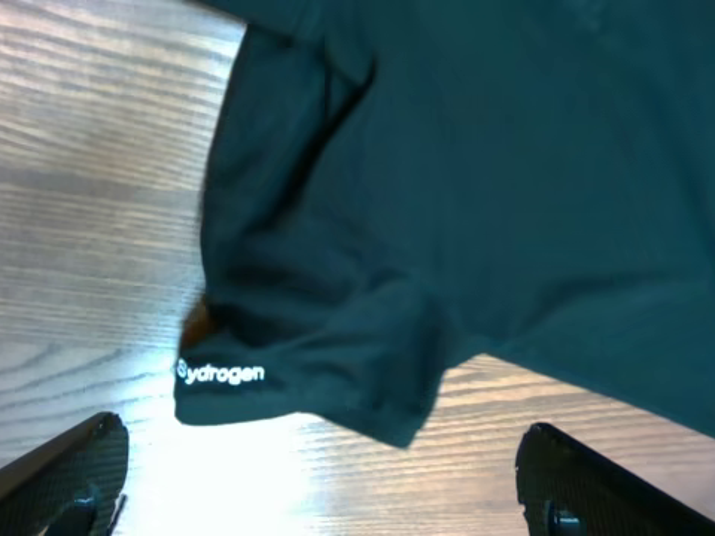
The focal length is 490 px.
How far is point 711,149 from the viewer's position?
324 millimetres

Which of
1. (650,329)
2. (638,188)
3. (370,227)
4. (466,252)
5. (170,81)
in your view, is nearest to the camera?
(170,81)

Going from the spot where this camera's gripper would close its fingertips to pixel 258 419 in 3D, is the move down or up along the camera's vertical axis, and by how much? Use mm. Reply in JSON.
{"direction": "down", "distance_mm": 55}

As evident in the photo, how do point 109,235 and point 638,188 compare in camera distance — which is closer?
point 109,235

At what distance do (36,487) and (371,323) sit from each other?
0.23m

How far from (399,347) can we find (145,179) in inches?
6.82

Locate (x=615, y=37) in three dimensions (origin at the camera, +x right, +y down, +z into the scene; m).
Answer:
(0.145, -0.130, 0.280)

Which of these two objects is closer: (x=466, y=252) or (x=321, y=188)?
(x=321, y=188)

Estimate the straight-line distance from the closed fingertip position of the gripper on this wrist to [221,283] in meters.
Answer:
0.17

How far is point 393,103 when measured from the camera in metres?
0.25

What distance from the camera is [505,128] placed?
0.28 meters

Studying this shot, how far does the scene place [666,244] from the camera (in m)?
0.34

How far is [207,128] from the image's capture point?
0.23 meters

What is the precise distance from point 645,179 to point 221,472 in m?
0.33

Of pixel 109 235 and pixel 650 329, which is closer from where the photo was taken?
pixel 109 235

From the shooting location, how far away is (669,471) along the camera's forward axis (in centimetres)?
42.4

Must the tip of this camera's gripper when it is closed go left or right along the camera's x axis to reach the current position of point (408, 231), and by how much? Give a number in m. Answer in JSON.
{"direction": "right", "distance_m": 0.036}

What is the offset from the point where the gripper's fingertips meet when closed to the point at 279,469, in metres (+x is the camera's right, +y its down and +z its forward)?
(-0.044, 0.097, 0.215)

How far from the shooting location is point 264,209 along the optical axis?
0.25 meters

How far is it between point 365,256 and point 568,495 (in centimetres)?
20.4

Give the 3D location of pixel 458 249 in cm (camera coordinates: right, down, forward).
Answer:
(6.0, -1.1, 29.4)

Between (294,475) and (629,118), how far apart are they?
0.31 meters

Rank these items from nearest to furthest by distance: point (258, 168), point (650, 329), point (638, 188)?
point (258, 168), point (638, 188), point (650, 329)

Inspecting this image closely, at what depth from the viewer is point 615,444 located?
0.39 metres

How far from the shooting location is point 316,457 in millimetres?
315

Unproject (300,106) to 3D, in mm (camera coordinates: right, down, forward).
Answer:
(-29, -81, 241)

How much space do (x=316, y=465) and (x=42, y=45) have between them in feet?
0.91
